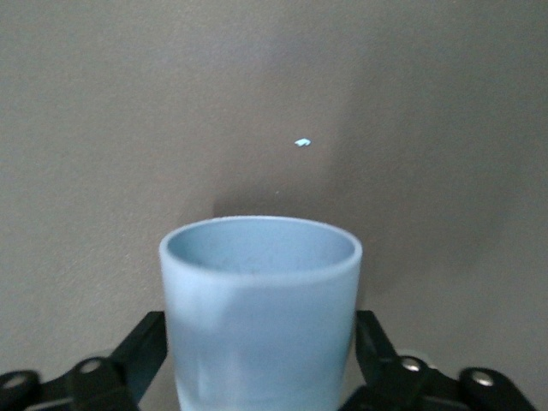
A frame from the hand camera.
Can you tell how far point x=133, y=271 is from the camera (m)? About 0.169 metres
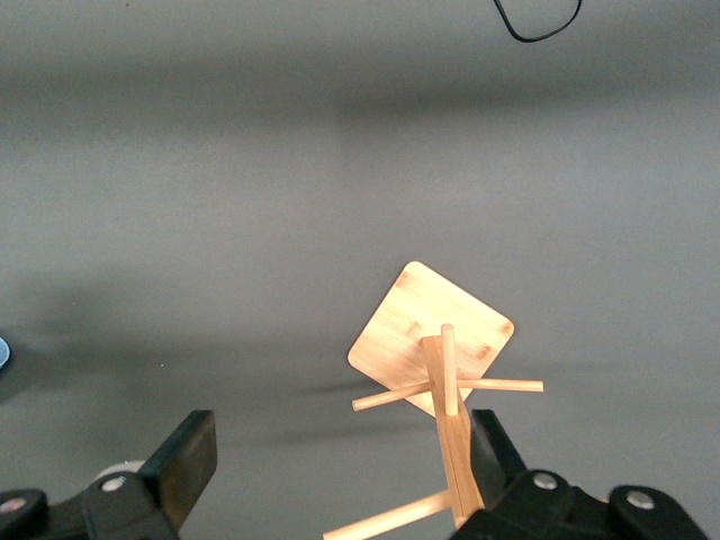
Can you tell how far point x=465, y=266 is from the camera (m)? About 0.556 metres
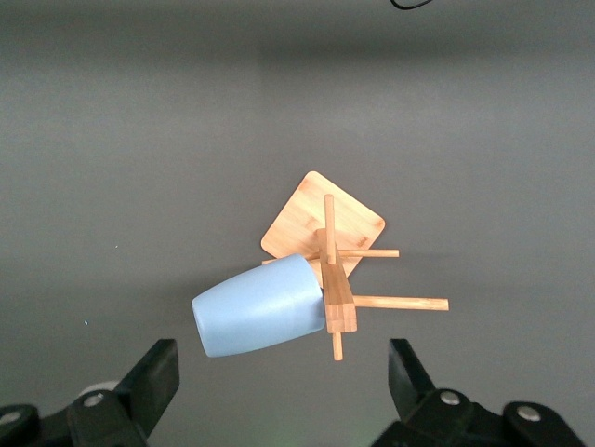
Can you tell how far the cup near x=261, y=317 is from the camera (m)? About 0.307 metres
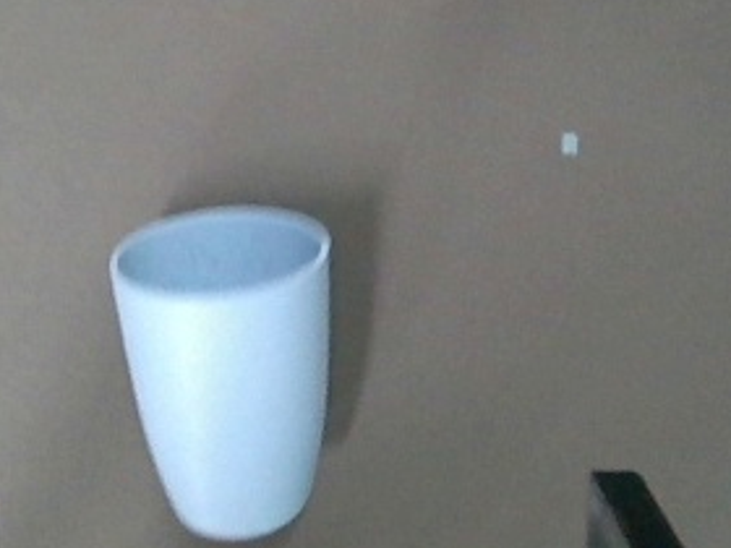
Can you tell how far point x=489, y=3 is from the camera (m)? About 0.385 metres
